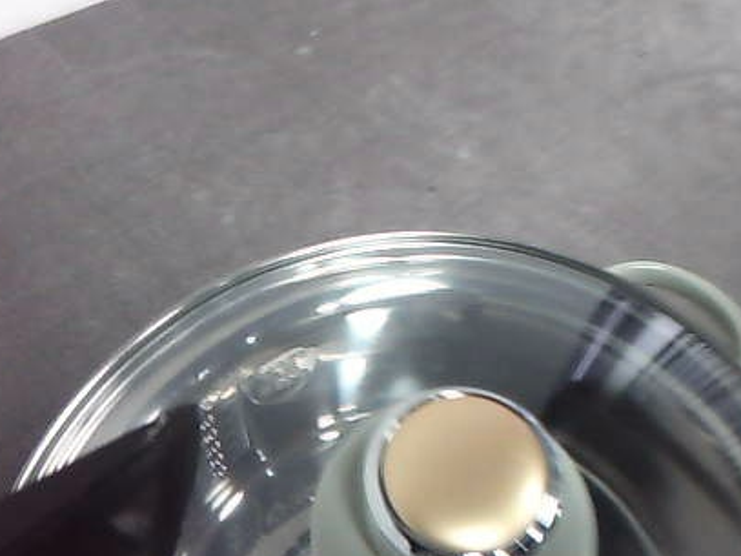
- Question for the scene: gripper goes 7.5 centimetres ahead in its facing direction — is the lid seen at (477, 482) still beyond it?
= No
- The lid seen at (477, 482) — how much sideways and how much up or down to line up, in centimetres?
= left 0.1, then down 4.8
